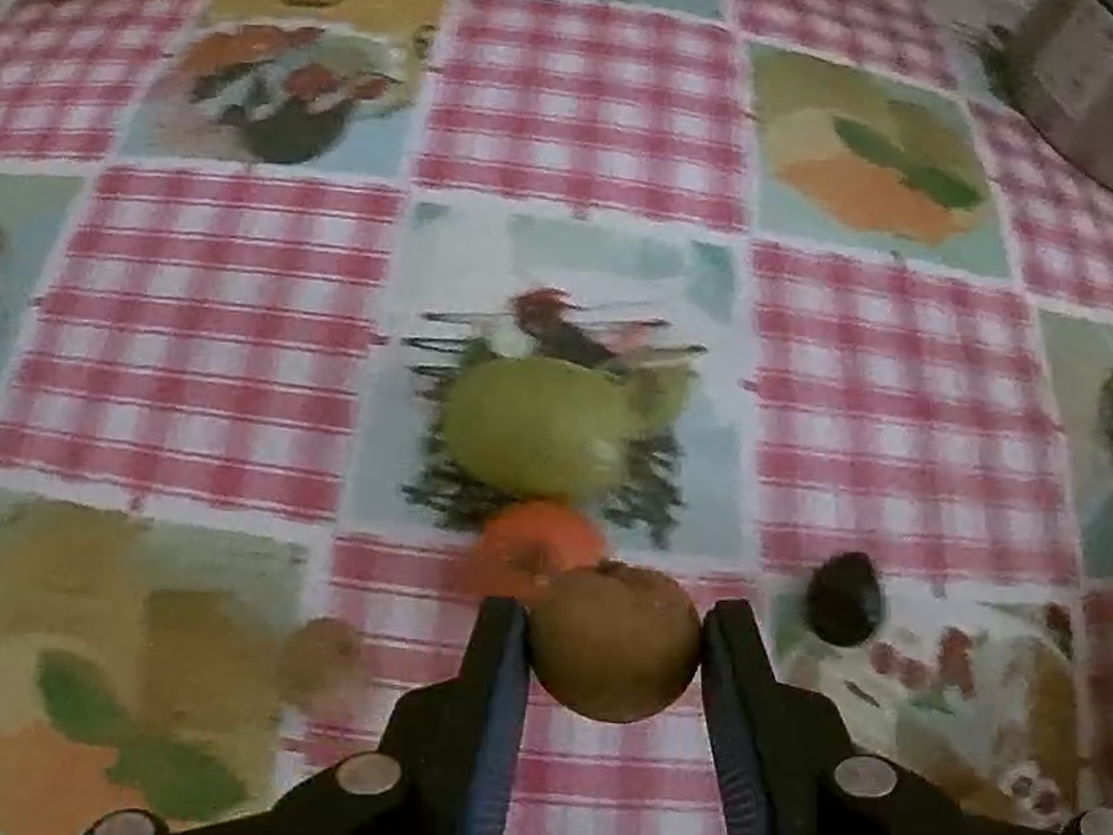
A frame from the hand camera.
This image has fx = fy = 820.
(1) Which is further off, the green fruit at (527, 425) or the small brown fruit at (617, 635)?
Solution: the green fruit
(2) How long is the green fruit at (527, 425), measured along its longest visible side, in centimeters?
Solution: ~5.1 cm
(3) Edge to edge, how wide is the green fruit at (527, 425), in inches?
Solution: ~1.4 in
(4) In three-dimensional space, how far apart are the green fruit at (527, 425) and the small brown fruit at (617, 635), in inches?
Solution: ~4.1 in
